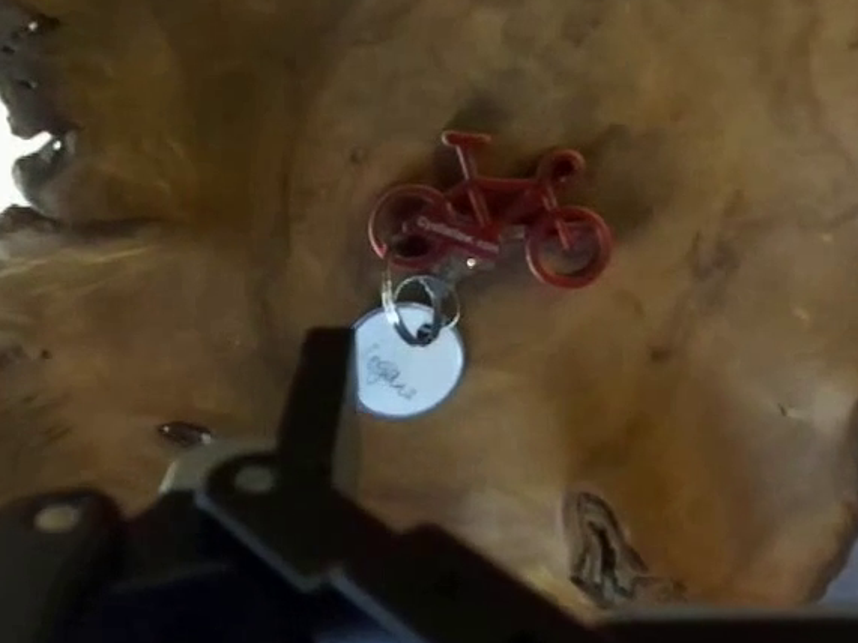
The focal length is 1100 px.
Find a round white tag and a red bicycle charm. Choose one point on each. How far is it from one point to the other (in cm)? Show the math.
Round white tag: pixel (409, 373), depth: about 27.4 cm
Red bicycle charm: pixel (429, 223), depth: about 25.7 cm
Offset across the image: about 3.7 cm
Depth offset = 27.4 - 25.7 = 1.7 cm
Straight-line distance = sqrt(offset across the image^2 + depth offset^2) = sqrt(3.7^2 + 1.7^2) = 4.1 cm
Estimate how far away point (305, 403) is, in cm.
13.2
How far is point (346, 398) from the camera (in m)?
0.137
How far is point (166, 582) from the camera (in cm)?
11.0
